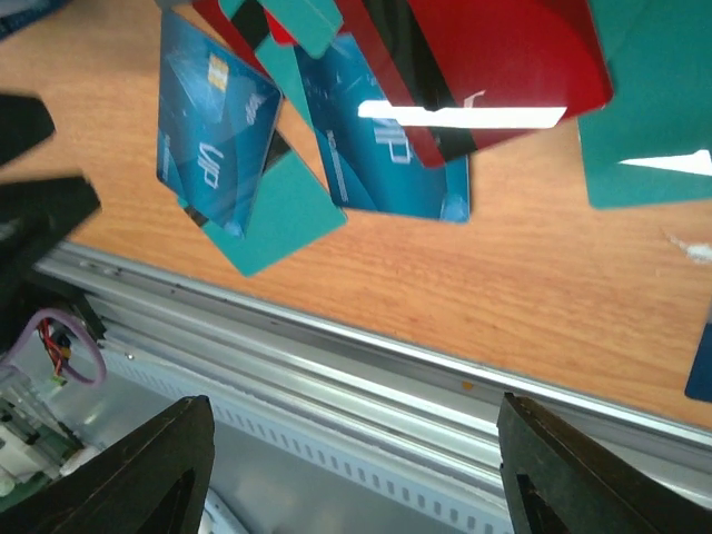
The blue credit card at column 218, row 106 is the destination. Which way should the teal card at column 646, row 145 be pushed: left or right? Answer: left
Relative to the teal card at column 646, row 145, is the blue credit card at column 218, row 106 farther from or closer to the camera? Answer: farther
